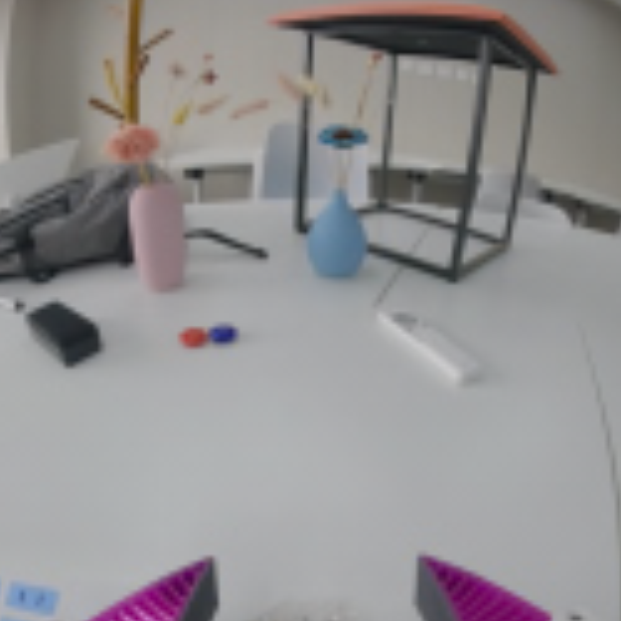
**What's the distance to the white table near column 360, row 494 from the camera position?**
Around 29.4 centimeters.

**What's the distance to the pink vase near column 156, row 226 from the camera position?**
Around 57.3 centimeters.

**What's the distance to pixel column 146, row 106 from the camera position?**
Around 243.5 centimeters.

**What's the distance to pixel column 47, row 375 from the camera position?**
Around 42.0 centimeters.

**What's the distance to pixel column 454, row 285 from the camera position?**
Around 67.8 centimeters.

